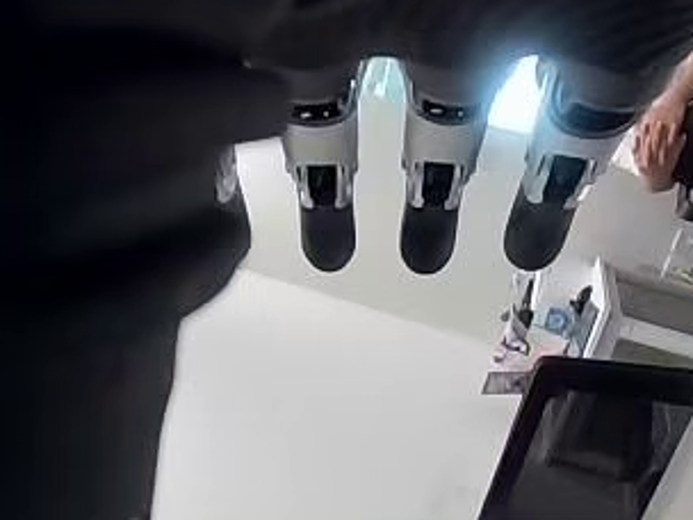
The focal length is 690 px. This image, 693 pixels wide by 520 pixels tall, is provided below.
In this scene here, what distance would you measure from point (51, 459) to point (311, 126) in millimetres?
118

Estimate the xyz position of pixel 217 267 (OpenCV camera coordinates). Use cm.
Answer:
(-1.2, 0.1, 6.4)

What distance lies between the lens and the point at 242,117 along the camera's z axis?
64 mm

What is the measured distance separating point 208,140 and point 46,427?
0.092 ft

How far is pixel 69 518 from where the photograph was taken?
60 mm

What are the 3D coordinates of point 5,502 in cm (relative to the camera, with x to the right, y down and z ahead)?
(-3.0, 2.1, 5.7)

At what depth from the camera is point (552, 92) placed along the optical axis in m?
0.13

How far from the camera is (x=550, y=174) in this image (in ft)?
0.52

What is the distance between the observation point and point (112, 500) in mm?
62

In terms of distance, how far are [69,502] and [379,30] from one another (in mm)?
62

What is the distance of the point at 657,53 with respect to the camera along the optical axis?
92 mm

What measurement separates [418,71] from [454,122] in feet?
0.09

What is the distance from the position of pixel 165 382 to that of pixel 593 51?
64 mm

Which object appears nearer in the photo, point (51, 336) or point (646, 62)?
point (51, 336)

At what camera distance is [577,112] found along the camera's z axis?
0.13 metres

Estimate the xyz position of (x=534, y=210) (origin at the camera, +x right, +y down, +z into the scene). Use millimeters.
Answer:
(45, -11, 172)

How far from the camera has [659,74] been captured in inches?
4.03

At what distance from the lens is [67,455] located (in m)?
0.06

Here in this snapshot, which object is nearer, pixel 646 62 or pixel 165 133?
pixel 165 133
